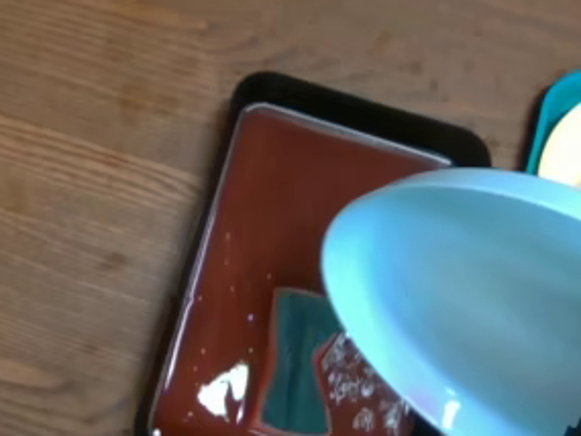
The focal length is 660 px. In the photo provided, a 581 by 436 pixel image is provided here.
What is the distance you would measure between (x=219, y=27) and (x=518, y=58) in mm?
239

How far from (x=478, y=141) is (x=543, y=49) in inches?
5.17

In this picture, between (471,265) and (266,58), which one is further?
(266,58)

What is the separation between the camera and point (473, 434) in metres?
0.32

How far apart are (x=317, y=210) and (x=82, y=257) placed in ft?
0.55

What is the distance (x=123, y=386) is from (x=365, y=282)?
219mm

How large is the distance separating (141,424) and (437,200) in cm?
28.3

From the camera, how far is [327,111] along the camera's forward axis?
0.49m

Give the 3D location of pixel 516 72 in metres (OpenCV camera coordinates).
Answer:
(0.178, -0.116, 0.535)

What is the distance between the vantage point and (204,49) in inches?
19.70

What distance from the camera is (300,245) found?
47.1 centimetres

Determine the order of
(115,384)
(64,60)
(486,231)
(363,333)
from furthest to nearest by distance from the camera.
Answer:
(64,60) → (115,384) → (363,333) → (486,231)

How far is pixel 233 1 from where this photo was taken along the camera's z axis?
51.4cm

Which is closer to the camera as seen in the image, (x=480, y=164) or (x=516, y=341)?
(x=516, y=341)

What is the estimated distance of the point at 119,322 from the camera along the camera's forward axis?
0.44 metres

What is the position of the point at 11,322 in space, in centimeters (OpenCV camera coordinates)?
(-18.8, 7.1, 43.3)

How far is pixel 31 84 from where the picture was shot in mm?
474

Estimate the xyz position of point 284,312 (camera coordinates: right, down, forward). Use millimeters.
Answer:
(-5, 65, 458)

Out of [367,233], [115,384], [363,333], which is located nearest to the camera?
[367,233]

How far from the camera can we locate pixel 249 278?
0.46m

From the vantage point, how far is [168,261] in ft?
1.50

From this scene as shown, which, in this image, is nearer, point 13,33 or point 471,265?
point 471,265

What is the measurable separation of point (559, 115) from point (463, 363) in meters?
0.29
